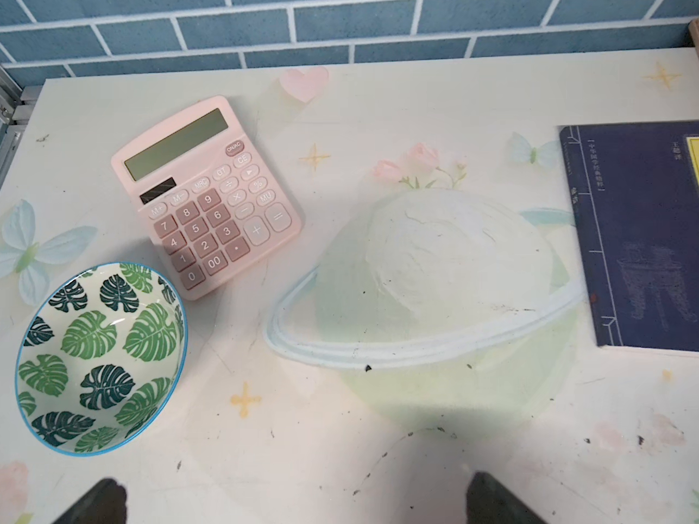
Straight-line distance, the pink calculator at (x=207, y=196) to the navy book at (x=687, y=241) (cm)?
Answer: 37.7
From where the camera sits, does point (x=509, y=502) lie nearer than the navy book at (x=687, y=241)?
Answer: yep
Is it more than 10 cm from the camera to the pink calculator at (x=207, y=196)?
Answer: yep
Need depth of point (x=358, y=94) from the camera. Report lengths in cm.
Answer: 38.2
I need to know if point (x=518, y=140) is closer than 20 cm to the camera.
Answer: nope
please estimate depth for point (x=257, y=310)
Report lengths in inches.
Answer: 11.4
